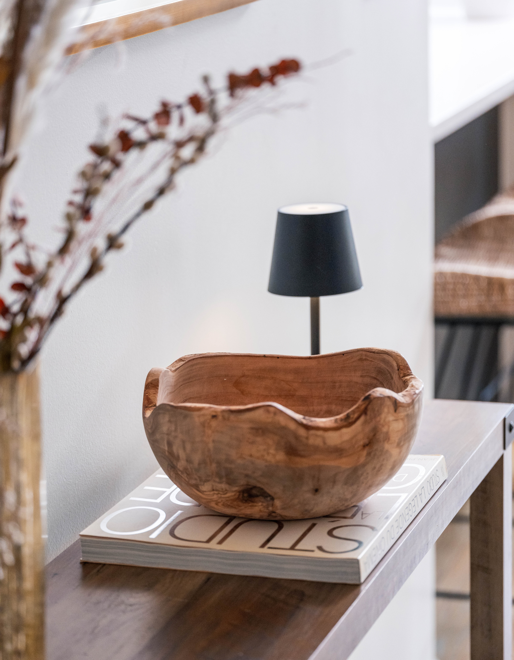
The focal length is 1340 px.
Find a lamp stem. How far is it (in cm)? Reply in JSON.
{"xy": [314, 326], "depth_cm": 173.6}
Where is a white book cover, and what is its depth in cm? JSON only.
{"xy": [259, 542], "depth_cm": 129.8}
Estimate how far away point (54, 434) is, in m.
1.407
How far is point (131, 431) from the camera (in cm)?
156.3
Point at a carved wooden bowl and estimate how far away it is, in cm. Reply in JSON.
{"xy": [281, 429], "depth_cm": 122.9}
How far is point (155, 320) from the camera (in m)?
1.594
